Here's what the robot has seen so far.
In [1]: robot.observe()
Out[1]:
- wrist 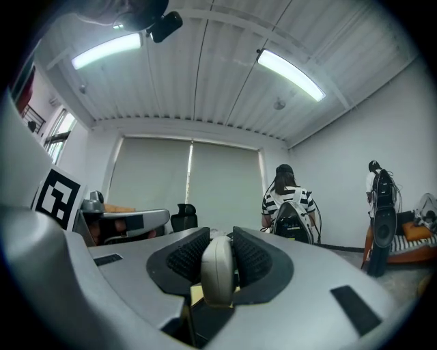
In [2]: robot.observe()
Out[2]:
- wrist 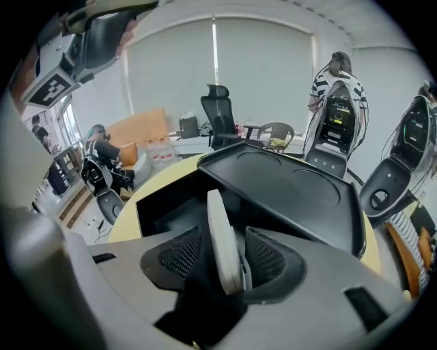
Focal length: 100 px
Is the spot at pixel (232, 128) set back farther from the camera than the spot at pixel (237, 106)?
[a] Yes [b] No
b
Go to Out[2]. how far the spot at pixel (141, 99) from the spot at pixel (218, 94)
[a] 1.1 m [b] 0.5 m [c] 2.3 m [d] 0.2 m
c
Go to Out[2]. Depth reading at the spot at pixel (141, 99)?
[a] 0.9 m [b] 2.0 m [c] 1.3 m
b
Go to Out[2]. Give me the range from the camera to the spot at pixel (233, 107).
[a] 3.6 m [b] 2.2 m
b
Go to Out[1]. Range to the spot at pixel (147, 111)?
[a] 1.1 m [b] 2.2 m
b
